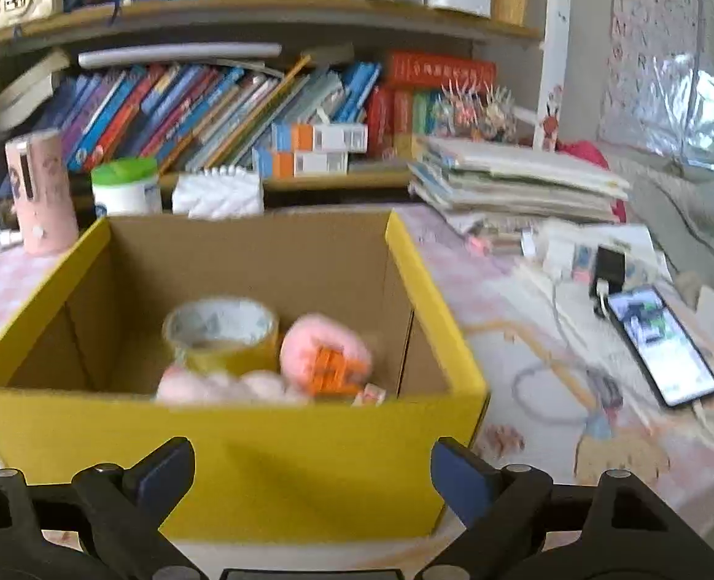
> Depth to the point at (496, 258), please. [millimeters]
588 millimeters.
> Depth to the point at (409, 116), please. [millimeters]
818 millimeters.
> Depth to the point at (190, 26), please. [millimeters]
619 millimeters.
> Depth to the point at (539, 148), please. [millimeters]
765 millimeters.
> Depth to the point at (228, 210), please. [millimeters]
589 millimeters.
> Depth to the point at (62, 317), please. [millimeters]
255 millimeters.
